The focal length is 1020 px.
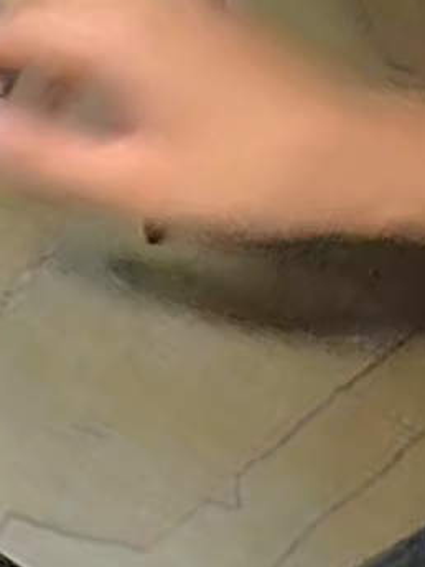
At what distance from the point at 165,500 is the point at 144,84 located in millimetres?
142

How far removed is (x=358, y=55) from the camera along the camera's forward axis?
47.0 cm

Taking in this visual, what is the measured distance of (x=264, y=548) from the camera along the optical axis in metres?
0.34

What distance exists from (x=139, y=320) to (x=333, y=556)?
0.10m

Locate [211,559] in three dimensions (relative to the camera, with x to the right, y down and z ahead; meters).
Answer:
(0.000, 0.086, 0.334)

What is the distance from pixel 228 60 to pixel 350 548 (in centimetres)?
16.1

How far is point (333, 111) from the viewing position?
28.2 centimetres

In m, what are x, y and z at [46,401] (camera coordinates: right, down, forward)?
(-0.058, 0.040, 0.362)

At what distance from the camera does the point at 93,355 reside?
0.37m

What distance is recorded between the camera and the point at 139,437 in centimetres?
35.6

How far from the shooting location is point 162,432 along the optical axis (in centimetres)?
35.6

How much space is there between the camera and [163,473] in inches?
13.76

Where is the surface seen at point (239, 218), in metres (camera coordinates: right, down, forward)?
(0.008, -0.018, 0.283)

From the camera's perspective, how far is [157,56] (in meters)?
0.27

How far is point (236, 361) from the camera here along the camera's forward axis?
0.37 m

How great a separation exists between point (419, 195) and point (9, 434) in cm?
16.5
